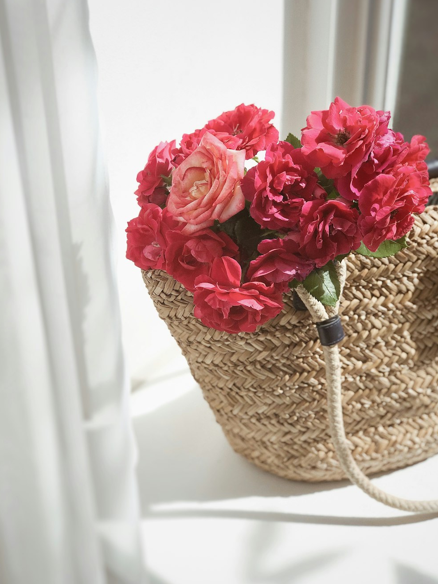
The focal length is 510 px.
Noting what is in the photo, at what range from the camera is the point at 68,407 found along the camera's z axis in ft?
1.53

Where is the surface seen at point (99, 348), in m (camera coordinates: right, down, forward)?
(-0.12, 0.05, 0.50)

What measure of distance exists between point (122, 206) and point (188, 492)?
1.56ft

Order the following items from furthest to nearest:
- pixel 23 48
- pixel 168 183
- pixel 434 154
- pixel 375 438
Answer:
pixel 434 154 → pixel 375 438 → pixel 168 183 → pixel 23 48

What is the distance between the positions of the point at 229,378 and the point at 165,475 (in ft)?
0.76

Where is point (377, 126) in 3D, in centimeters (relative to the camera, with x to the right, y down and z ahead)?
(16, -16, 51)

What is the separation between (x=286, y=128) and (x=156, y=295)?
0.74m

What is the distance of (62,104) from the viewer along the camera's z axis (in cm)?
42

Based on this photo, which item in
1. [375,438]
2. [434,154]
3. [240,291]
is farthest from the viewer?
[434,154]

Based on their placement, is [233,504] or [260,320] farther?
[233,504]

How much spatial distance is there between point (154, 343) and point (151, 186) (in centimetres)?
52

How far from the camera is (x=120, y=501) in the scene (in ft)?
1.72

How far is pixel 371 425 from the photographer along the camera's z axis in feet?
2.29

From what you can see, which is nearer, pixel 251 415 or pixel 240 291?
pixel 240 291

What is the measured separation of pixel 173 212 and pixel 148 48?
0.47 m

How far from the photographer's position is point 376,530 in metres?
0.67

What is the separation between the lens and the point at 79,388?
0.49m

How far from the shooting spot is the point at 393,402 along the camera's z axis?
69cm

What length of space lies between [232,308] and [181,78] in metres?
0.57

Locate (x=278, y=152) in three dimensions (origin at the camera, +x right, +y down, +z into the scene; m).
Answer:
(0.06, -0.14, 0.50)

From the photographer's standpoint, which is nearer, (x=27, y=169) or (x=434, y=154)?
(x=27, y=169)

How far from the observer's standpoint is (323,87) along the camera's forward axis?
3.64 feet

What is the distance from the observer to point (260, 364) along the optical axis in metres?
0.63
